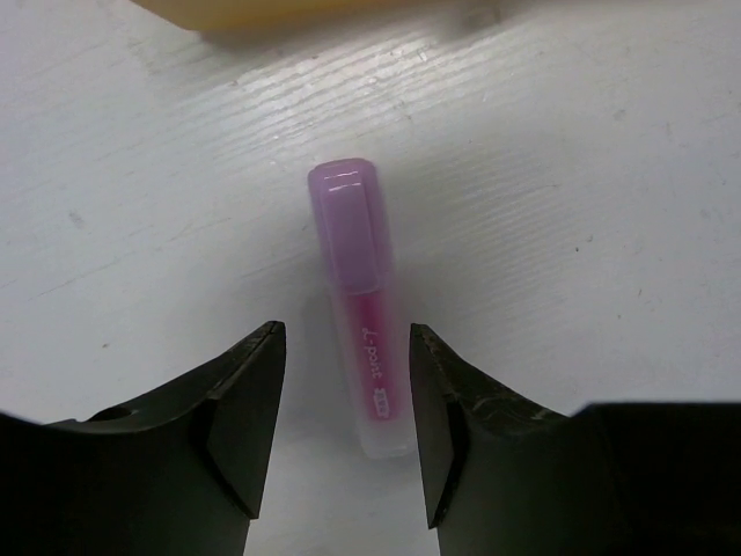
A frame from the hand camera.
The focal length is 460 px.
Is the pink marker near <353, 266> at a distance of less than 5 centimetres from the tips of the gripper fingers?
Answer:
yes
